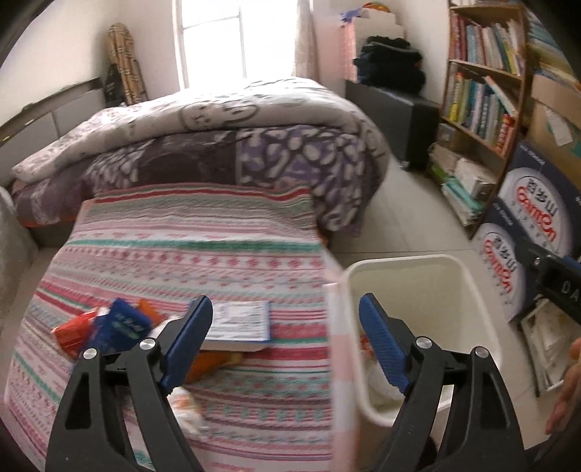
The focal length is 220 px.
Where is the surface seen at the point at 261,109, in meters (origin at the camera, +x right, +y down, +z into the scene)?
(-0.057, -0.302, 0.451)

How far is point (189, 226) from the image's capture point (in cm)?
35.8

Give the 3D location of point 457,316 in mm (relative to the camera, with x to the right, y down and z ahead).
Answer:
(289, 129, 280)

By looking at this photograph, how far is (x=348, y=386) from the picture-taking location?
187 mm

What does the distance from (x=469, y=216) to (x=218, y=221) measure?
854mm

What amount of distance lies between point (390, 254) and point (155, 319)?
2.149ft

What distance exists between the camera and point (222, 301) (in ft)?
0.864

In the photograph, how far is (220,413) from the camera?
0.553ft

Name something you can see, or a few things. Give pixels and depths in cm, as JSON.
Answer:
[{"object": "booklet", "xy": [241, 321], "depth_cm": 22.0}]

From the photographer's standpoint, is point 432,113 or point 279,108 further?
point 432,113

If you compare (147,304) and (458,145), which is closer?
(147,304)

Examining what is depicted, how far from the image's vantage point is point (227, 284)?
11.04 inches

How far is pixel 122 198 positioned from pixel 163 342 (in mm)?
544

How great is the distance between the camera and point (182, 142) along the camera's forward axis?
450 mm

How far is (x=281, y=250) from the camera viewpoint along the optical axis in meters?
0.314

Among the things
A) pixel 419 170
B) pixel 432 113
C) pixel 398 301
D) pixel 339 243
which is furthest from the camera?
pixel 419 170

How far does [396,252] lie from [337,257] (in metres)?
0.201

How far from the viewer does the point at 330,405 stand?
0.567 ft
